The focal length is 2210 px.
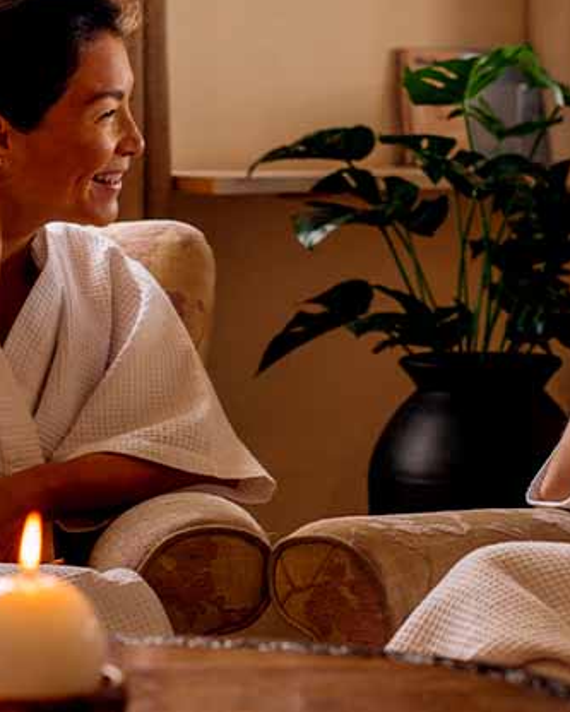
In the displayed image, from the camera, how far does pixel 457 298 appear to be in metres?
3.85

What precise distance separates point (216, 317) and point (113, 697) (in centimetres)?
286

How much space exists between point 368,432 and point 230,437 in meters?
1.65

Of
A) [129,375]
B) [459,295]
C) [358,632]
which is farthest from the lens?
[459,295]

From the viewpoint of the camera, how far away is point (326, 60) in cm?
434

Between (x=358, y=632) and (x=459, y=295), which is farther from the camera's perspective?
(x=459, y=295)

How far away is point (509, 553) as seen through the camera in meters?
1.88

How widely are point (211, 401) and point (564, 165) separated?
1.17m

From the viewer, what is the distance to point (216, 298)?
4199 mm

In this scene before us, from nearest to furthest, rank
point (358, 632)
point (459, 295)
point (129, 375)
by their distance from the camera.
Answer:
point (358, 632)
point (129, 375)
point (459, 295)

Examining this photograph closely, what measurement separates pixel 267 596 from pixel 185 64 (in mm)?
1840

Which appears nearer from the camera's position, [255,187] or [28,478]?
[28,478]

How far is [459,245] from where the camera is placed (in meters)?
4.43

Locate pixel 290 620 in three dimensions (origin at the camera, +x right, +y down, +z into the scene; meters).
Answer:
(0.01, 0.28, 2.39)

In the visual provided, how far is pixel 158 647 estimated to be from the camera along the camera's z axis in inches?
64.0

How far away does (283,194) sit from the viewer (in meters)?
4.12

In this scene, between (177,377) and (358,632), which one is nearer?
(358,632)

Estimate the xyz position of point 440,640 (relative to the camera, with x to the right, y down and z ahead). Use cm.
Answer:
(13, 24, 185)

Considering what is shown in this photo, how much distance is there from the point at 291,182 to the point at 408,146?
33 centimetres

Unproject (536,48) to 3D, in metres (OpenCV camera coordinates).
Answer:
(0.52, -0.64, 4.57)

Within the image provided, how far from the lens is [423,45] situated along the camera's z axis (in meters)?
4.46

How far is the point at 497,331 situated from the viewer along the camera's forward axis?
446cm

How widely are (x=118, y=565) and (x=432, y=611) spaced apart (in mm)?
710
